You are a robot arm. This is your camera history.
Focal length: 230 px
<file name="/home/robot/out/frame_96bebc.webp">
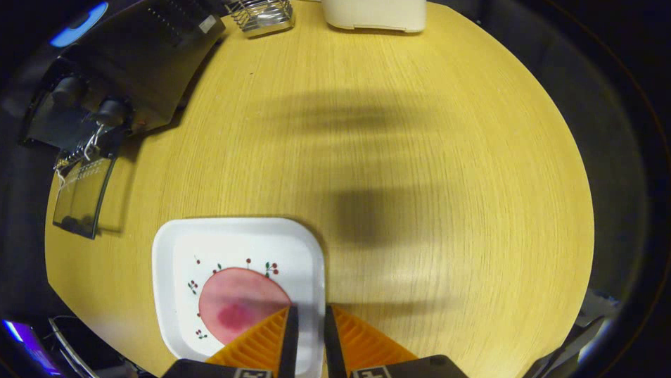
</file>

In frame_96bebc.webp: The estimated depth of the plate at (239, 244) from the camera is 159 millimetres.
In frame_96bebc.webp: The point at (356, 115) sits 177 millimetres from the camera.
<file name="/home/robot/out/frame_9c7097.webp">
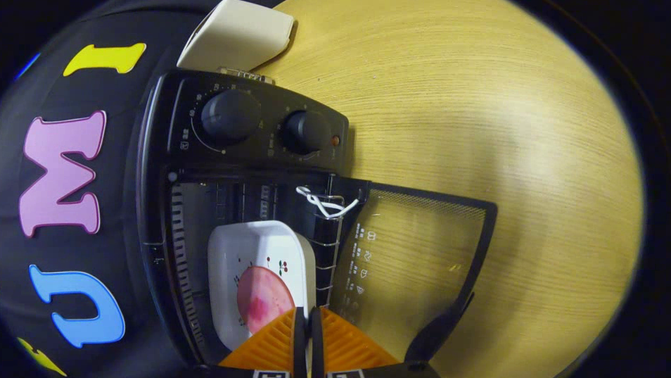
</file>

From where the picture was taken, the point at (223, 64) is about 326 millimetres away.
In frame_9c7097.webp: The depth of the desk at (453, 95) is 181 millimetres.
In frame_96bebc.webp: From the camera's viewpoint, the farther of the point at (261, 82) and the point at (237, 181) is the point at (261, 82).
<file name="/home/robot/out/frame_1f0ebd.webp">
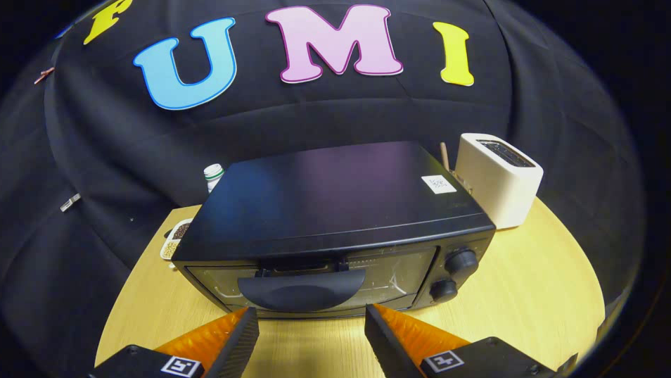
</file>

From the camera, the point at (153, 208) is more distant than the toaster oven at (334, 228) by 489 millimetres.
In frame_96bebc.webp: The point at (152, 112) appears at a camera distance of 172 millimetres.
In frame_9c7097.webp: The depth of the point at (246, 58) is 319 millimetres.
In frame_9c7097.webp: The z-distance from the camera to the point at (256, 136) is 142 millimetres.
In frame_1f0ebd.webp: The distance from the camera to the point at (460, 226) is 178 millimetres.
